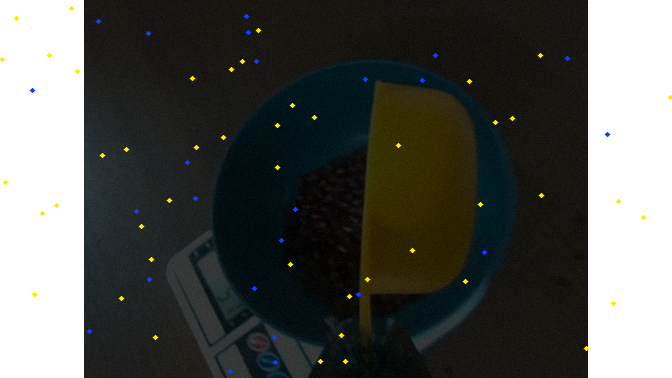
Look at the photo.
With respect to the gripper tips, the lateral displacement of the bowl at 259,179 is 7.8 centimeters left.
